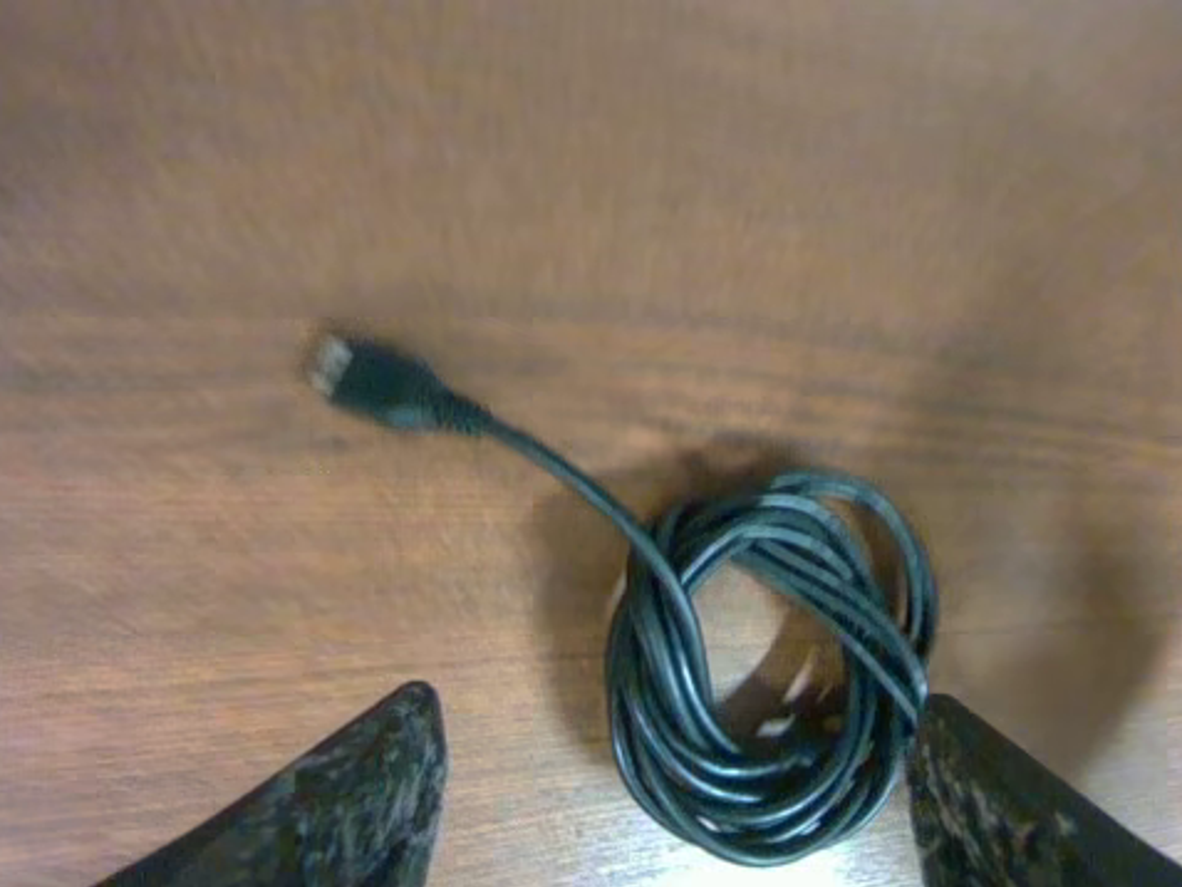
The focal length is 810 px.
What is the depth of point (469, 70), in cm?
25.5
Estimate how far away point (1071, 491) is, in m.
0.350
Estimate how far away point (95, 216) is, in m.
0.207
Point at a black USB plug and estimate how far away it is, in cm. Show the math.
Position in the image: (375, 380)
Endpoints: (313, 357), (486, 424)
Apparent size = √((486 - 313)² + (424 - 357)²) = 186 px
Actual size ≈ 5.3 cm
Distance from the camera = focal length × actual size / apparent size = 810 × 5.3 / 186 = 23.1 cm
